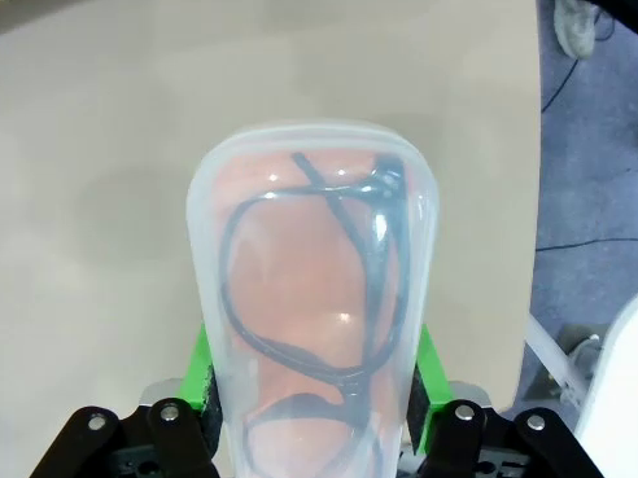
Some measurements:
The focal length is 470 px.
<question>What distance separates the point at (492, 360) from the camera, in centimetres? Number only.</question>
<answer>32.3</answer>
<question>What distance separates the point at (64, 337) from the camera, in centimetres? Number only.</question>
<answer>26.3</answer>
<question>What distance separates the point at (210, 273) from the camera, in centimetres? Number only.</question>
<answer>11.5</answer>
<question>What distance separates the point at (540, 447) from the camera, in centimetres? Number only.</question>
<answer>8.6</answer>
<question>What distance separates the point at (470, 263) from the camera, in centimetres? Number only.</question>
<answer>27.7</answer>
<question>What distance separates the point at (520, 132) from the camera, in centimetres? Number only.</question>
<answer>24.0</answer>
